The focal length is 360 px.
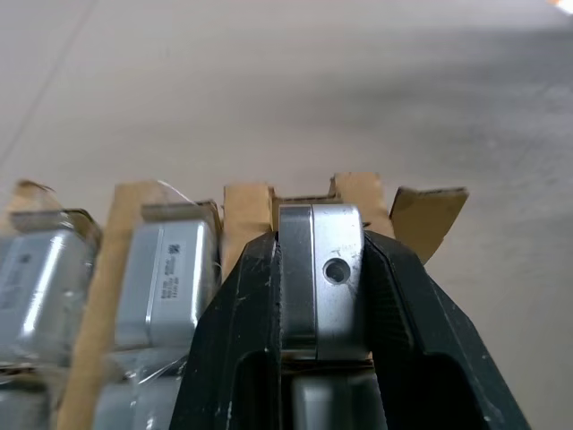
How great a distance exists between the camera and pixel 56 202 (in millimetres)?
128

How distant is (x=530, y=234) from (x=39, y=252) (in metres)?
0.204

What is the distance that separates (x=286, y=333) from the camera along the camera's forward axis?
0.080 metres

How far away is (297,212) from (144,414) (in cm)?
6.2

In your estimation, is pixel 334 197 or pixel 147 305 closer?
pixel 147 305

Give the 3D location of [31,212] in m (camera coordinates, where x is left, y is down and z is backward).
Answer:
(0.090, -0.001, -0.123)

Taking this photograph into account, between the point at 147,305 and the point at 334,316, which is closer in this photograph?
the point at 334,316

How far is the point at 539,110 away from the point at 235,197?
203mm

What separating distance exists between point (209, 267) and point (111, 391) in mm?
42

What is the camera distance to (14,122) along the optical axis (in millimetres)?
214

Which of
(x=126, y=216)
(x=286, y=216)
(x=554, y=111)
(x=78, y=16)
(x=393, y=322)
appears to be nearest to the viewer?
(x=393, y=322)

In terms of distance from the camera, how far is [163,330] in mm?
97

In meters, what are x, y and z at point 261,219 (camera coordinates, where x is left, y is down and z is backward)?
(0.010, 0.001, -0.130)

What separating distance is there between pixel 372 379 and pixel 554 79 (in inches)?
10.12

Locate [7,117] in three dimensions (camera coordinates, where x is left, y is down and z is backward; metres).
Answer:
(0.174, -0.060, -0.216)

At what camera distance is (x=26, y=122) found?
214 mm

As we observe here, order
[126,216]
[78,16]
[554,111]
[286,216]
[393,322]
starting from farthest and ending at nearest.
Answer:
[78,16]
[554,111]
[126,216]
[286,216]
[393,322]

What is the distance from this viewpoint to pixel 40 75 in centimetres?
24.0

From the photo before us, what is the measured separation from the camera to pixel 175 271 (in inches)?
4.20

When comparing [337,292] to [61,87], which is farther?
[61,87]

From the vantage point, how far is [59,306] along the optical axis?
105 millimetres

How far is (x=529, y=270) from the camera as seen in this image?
0.522 ft
